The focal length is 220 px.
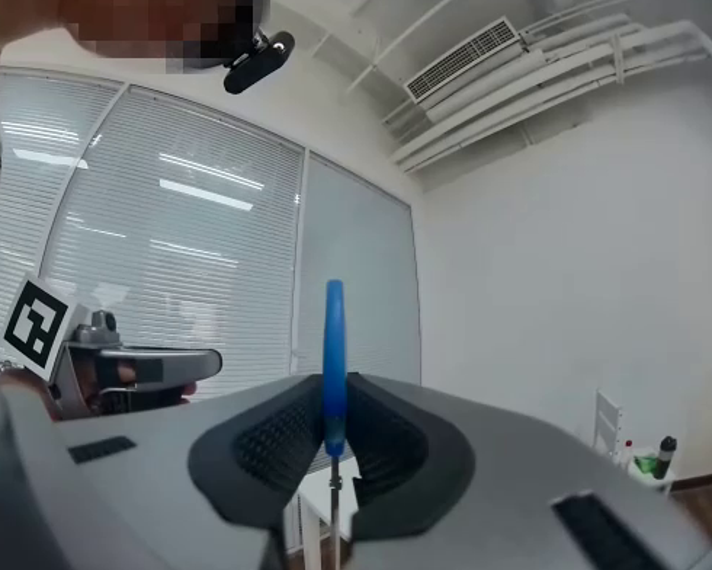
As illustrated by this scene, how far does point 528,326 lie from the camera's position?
1.33 meters

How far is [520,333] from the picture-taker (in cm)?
135.8

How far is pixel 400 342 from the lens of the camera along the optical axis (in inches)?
62.66

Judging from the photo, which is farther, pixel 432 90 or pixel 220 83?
pixel 432 90

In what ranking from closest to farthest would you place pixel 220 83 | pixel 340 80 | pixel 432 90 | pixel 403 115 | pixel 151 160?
1. pixel 151 160
2. pixel 220 83
3. pixel 432 90
4. pixel 340 80
5. pixel 403 115

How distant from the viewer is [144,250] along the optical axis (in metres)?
0.61

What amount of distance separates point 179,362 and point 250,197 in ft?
3.30

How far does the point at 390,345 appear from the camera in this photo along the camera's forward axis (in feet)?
4.95

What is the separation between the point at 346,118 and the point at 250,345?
177.7 cm

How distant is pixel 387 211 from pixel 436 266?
690 millimetres

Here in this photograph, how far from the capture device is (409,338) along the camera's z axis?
168.1 centimetres

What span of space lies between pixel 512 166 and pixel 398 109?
1.12 m

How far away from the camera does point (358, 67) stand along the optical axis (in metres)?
1.53

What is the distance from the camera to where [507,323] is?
143.6 centimetres

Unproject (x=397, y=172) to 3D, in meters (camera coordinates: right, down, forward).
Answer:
(0.396, -1.022, 1.860)

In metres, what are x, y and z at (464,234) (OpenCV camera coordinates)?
(0.944, -0.421, 1.800)

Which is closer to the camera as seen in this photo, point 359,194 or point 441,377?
point 359,194
